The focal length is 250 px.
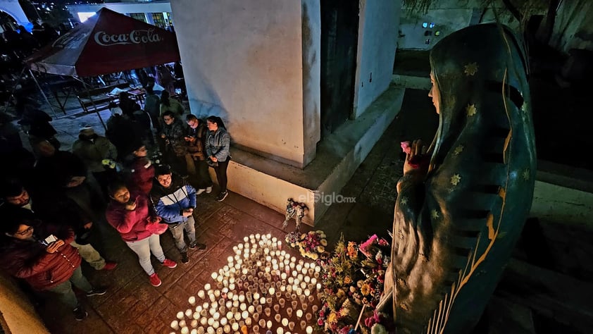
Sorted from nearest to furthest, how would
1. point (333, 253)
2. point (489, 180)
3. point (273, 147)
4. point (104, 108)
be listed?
point (489, 180)
point (333, 253)
point (273, 147)
point (104, 108)

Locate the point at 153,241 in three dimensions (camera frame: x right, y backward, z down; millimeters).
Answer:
(-2120, -3771, 1104)

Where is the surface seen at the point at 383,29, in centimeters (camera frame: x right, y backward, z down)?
(224, -655, -353)

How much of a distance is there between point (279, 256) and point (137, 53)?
18.7 feet

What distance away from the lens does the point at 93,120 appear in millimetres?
9070

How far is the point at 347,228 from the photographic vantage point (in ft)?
15.4

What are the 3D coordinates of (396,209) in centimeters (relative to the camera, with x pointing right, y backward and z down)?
(85, -217, 36)

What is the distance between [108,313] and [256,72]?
13.7ft

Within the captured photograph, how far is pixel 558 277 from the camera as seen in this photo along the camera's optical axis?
265cm

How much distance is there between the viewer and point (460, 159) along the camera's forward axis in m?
1.56

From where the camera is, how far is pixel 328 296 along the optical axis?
349cm

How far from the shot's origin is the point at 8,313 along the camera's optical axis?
89.8 inches

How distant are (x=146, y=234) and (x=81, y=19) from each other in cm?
2263

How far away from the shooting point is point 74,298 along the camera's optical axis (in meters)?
3.37

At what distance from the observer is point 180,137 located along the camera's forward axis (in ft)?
17.3

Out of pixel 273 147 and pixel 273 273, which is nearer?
pixel 273 273

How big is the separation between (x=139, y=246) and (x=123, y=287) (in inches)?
34.1

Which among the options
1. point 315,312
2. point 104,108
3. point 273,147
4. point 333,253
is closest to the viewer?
point 315,312

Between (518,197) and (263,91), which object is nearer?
(518,197)

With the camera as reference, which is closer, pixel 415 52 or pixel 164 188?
pixel 164 188

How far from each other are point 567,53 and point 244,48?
6346 mm

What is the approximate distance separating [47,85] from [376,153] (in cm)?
1276

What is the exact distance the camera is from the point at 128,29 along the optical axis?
584 cm
